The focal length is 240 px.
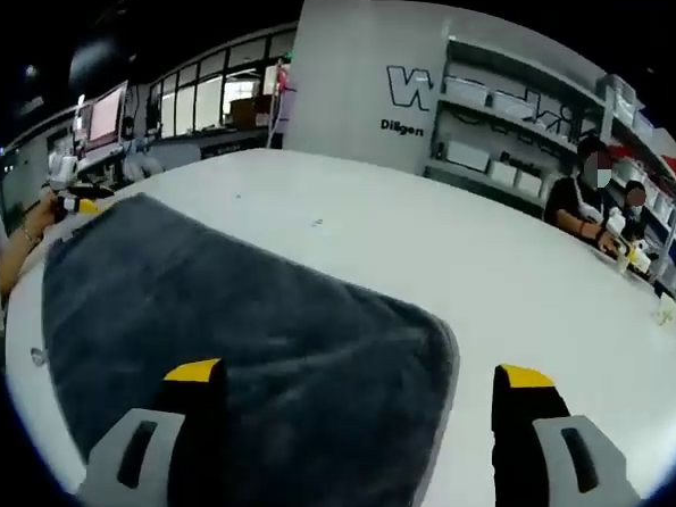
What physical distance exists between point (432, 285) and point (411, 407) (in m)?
0.163

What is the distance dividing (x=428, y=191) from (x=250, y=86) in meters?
3.862

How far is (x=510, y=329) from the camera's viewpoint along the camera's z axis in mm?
210

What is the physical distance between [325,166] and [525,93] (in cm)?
229.7

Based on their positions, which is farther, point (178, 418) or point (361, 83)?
point (361, 83)

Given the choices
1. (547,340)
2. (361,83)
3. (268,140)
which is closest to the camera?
(547,340)

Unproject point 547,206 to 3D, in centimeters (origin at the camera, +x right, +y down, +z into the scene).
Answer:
(100.3, -23.7, 82.0)

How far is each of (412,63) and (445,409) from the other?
8.752 feet

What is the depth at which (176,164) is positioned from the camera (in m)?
1.979

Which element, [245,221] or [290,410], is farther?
[245,221]

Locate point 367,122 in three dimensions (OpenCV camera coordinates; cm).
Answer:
(29.0, -137.8, 224.2)

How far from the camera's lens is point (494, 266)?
324mm

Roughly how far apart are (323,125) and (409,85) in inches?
40.21

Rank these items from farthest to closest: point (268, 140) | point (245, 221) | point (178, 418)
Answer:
point (268, 140)
point (245, 221)
point (178, 418)

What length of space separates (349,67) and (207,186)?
2349 millimetres

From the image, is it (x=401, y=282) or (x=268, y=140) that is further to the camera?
(x=268, y=140)

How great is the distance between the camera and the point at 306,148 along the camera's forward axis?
2.539m

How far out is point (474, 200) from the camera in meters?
0.656

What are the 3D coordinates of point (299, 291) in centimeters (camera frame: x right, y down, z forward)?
(-3.7, 3.6, 22.6)

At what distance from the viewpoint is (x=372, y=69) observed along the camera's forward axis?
6.332 ft

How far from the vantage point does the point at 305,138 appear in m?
2.480

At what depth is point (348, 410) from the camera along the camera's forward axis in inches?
5.22

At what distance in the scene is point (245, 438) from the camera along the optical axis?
0.106m
